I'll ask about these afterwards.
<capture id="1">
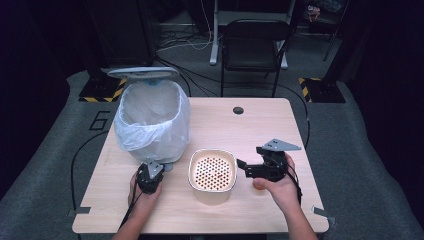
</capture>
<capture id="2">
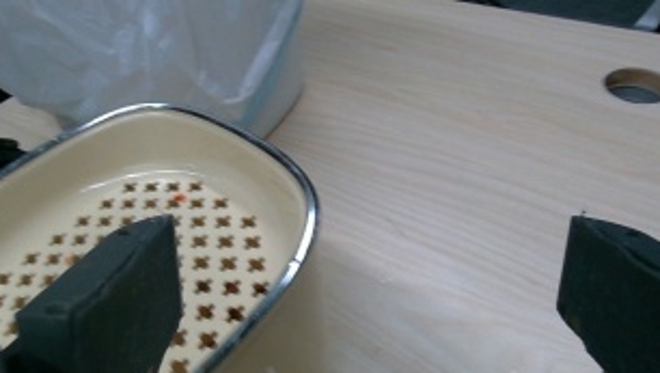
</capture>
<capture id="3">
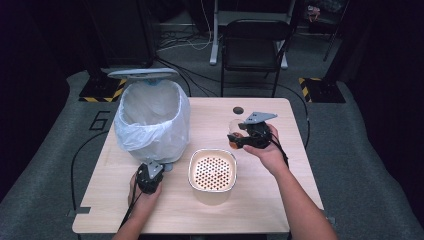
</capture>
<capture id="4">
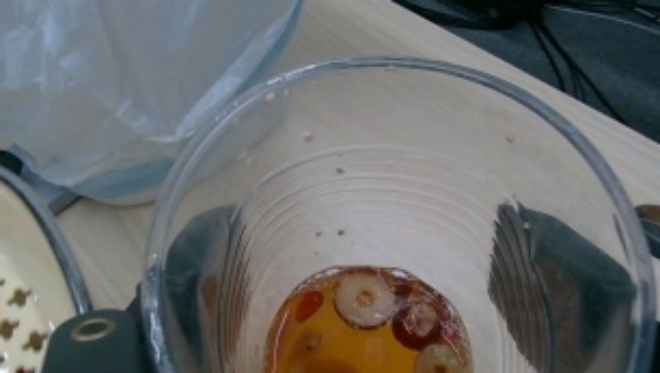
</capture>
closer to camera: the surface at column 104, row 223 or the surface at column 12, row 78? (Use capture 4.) The surface at column 12, row 78.
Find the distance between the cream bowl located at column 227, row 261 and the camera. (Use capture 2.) Approx. 7.1 in.
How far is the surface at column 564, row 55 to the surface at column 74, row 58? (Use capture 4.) Approx. 65.0 in.
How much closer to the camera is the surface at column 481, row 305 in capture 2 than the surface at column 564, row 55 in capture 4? 50.6 in.
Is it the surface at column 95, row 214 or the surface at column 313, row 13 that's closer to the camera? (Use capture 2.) The surface at column 95, row 214.
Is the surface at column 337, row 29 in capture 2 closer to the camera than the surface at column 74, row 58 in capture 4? No.
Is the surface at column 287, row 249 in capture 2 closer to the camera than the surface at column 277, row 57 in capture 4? Yes.
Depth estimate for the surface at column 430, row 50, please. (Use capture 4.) Approx. 17.3 in.
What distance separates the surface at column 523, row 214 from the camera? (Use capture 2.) Approx. 11.9 in.
